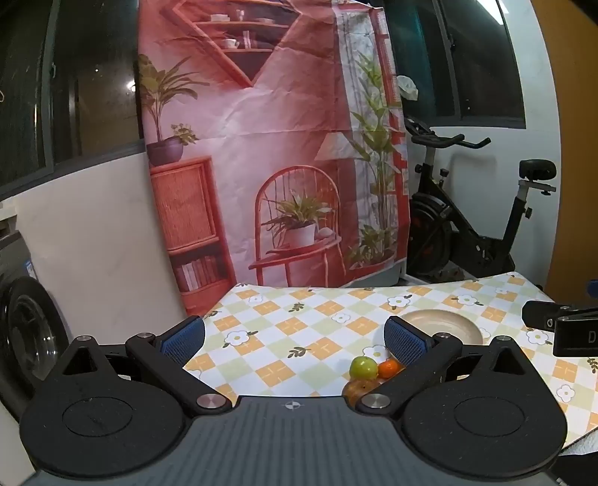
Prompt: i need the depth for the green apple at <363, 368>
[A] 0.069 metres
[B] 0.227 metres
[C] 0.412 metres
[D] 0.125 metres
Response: [C] 0.412 metres

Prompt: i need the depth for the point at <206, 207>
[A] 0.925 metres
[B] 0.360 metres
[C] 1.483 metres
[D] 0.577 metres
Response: [A] 0.925 metres

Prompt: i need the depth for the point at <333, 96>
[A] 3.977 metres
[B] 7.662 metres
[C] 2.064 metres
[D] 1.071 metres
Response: [D] 1.071 metres

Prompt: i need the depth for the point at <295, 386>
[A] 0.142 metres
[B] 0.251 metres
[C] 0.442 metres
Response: [C] 0.442 metres

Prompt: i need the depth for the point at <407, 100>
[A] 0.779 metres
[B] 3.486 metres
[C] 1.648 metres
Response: [C] 1.648 metres

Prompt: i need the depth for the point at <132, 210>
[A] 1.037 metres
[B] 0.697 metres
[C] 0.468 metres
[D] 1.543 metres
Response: [A] 1.037 metres

